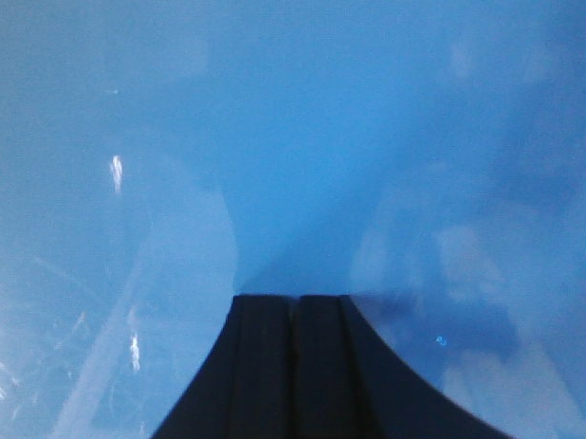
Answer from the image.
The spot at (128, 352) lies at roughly 4.9 inches from the camera.
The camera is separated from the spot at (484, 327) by 4.6 inches.
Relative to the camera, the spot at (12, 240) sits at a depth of 4.3 inches.
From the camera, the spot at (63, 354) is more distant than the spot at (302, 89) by 1.0 inches.
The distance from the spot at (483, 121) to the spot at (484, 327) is 2.0 inches.
